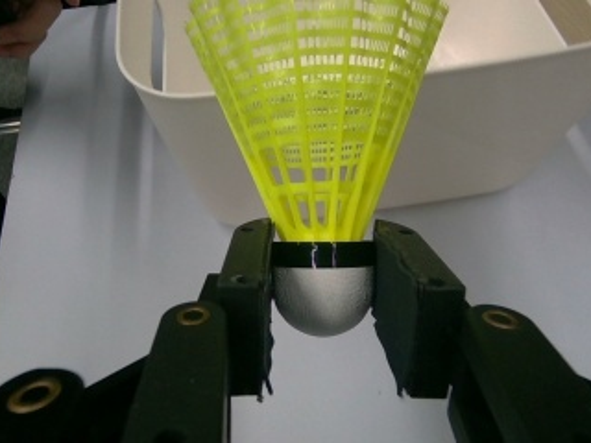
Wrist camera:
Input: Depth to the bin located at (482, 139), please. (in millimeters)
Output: 224
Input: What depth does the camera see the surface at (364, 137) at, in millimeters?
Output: 87
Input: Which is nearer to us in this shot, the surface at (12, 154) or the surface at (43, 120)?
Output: surface at (43, 120)
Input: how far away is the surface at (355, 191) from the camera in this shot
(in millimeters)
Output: 91
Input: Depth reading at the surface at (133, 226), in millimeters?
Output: 303
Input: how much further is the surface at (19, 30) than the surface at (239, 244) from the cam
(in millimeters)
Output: 189
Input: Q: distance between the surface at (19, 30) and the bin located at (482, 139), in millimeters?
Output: 320
